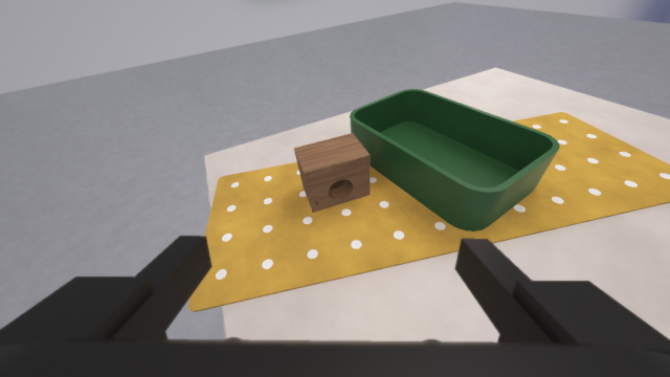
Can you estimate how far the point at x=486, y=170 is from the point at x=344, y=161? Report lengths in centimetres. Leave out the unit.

21.3

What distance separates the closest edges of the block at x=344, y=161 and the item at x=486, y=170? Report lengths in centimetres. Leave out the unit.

2.7

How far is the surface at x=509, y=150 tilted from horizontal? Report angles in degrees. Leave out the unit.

90

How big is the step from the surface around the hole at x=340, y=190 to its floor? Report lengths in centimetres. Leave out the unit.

2.4

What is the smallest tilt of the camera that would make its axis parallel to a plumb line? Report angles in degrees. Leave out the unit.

48

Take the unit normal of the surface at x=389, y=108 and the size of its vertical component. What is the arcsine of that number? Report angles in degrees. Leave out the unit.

0

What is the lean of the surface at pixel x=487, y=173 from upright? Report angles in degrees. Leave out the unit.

90

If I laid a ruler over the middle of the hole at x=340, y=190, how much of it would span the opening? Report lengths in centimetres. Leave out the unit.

3.4

